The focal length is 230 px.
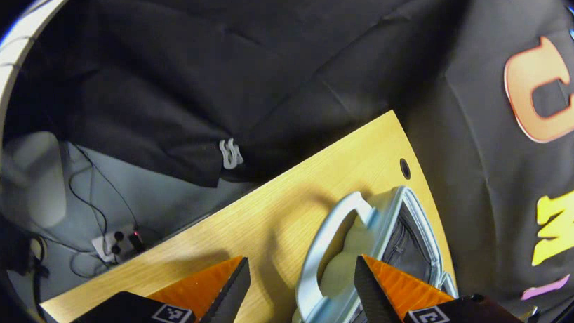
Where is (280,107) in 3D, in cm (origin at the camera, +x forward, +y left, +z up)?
(61.6, 2.1, 17.3)

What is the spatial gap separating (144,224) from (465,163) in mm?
850

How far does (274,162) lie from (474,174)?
0.604 meters

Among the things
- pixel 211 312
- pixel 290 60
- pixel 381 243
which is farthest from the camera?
pixel 290 60

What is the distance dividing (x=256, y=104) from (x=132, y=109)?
346 millimetres

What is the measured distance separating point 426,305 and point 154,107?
2.073 ft

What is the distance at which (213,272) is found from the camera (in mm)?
103

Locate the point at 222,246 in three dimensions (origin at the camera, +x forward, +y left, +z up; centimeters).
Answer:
(12.8, 4.2, -6.1)

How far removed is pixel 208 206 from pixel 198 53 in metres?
0.476

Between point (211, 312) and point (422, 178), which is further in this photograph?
point (422, 178)

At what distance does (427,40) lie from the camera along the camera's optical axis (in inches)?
14.69

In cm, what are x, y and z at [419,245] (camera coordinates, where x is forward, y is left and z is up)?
(24.7, -18.0, -13.2)

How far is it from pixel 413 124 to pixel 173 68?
614mm

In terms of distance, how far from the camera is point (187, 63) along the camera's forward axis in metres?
0.437

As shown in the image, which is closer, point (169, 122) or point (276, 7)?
point (276, 7)

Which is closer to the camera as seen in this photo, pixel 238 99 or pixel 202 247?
pixel 202 247

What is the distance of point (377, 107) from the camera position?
55.8 centimetres

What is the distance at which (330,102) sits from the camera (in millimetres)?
608

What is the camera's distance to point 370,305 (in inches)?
3.45

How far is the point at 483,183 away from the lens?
0.414 m

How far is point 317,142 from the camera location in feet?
2.244

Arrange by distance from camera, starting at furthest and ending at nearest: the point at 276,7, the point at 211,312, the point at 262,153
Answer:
the point at 262,153, the point at 276,7, the point at 211,312

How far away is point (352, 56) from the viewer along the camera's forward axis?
489mm
